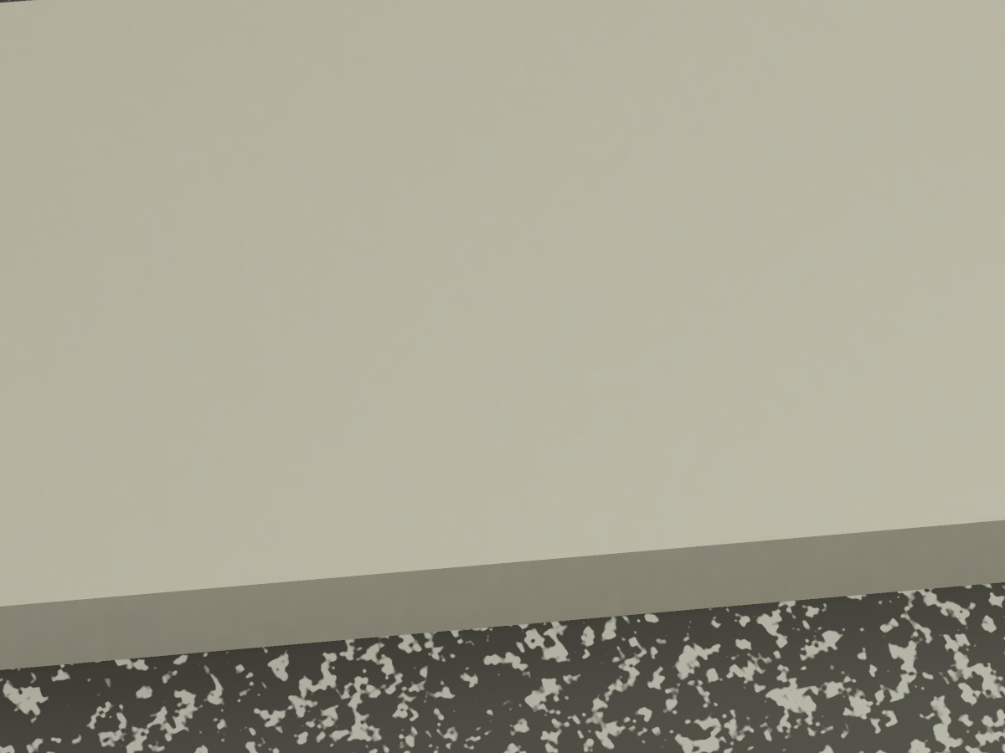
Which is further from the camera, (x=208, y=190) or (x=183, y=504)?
(x=208, y=190)

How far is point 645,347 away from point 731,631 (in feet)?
0.205

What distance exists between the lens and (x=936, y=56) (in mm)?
566

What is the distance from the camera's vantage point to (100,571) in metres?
0.499

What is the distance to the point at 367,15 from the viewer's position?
57.1cm

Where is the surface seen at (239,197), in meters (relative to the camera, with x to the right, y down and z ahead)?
(-0.057, -0.039, 0.545)

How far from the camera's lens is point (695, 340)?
1.730 feet

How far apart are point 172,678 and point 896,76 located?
208 mm

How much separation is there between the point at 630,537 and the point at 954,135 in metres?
0.125

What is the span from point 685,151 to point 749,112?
1.8 cm

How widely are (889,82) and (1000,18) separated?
0.032m

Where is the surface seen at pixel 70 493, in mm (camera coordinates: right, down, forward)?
(-87, 24, 508)

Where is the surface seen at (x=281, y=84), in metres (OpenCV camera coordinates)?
(-0.049, -0.065, 0.561)

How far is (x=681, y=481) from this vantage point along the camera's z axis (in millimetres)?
510

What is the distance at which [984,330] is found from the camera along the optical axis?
529mm

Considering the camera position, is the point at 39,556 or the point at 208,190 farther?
the point at 208,190

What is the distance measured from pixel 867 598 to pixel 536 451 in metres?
0.079

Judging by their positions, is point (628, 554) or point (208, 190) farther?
point (208, 190)

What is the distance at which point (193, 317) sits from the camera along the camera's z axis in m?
0.529

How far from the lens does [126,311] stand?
53.0cm

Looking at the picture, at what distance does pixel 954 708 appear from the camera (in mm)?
519
